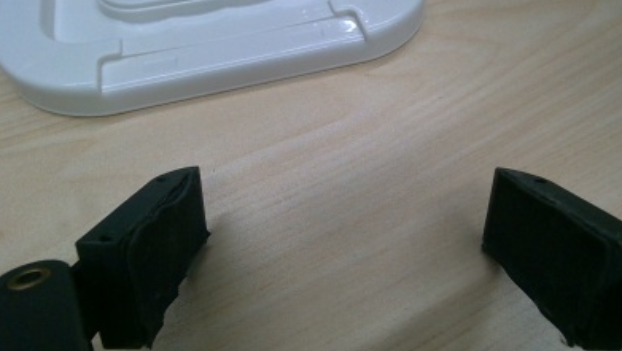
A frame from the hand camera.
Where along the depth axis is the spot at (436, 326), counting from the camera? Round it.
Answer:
The spot at (436, 326) sits about 0.09 metres away.
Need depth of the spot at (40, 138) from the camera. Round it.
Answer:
That's 0.12 metres.
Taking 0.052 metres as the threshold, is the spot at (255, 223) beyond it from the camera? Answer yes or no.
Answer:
Yes
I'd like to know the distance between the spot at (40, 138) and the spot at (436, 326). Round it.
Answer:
About 0.14 metres apart.
